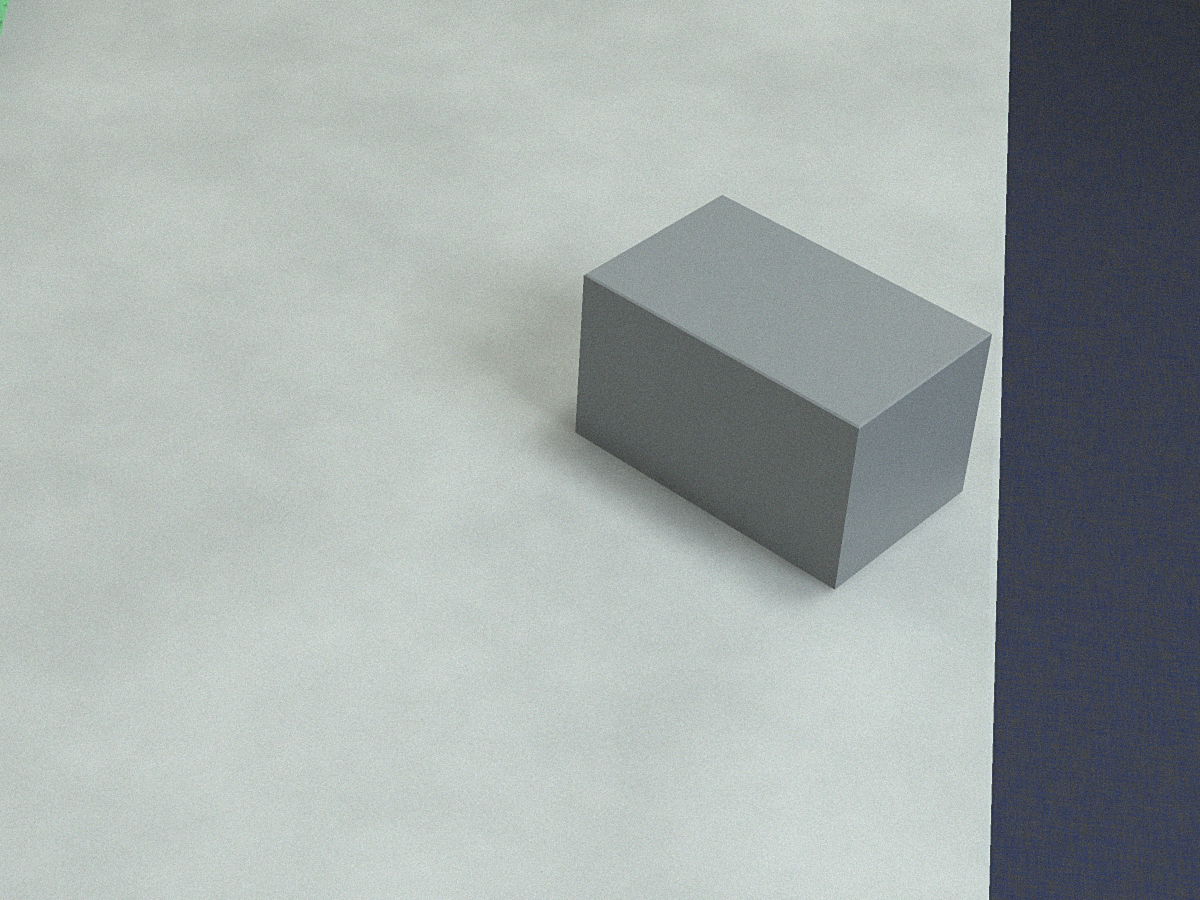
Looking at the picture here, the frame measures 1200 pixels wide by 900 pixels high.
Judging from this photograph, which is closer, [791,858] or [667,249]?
[791,858]

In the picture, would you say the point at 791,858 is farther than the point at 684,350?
No

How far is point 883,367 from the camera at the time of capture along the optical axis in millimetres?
550

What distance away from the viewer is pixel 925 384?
1.798ft

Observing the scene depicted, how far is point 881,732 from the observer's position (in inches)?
20.74

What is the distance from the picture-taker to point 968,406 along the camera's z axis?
0.57 metres

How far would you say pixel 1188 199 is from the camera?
221.0cm

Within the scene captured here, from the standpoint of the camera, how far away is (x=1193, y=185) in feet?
7.32

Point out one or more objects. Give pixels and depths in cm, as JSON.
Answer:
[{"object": "block", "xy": [779, 386], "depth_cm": 54.4}]

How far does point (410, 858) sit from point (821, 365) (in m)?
0.15

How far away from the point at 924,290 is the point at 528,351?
0.12 m

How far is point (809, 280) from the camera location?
0.58m

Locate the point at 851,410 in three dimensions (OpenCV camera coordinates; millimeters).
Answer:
(57, -9, 537)

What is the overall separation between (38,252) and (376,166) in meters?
0.10

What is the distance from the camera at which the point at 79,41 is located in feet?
2.46

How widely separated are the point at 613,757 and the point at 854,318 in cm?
12.4

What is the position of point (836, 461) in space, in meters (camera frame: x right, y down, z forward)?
(0.054, 0.003, 0.542)

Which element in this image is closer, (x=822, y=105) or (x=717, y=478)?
(x=717, y=478)
